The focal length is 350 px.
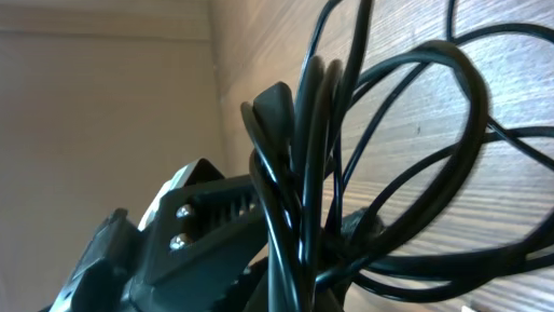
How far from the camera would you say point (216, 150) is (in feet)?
3.174

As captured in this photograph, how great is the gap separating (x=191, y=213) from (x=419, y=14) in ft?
0.843

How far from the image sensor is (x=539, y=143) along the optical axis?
0.696 ft

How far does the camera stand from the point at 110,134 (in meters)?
0.877

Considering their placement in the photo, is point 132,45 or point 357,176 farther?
point 132,45

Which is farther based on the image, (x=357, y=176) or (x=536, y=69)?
(x=357, y=176)

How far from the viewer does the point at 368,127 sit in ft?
1.225

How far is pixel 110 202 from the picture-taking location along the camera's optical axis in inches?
34.11

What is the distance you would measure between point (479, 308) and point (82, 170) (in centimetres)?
85.5

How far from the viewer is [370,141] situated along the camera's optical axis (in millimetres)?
374

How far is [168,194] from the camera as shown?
0.515ft

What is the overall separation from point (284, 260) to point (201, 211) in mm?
86

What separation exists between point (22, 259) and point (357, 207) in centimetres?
78.2

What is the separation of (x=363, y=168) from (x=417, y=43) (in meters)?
0.149

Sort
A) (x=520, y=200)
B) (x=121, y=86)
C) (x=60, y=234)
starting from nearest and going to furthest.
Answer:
(x=520, y=200) → (x=60, y=234) → (x=121, y=86)

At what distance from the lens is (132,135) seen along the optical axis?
89.5 cm

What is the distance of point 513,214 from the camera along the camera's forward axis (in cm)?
23.3

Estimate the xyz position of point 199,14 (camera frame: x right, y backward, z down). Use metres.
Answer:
(-0.211, -0.978, -0.390)

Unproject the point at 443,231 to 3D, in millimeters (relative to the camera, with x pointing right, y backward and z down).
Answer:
(144, -294, 65)

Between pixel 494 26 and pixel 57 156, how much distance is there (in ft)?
2.939

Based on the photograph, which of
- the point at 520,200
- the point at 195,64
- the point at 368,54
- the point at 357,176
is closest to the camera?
the point at 520,200

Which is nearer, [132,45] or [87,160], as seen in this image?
[87,160]

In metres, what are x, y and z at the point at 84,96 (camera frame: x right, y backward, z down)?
(-0.462, -0.865, -0.143)
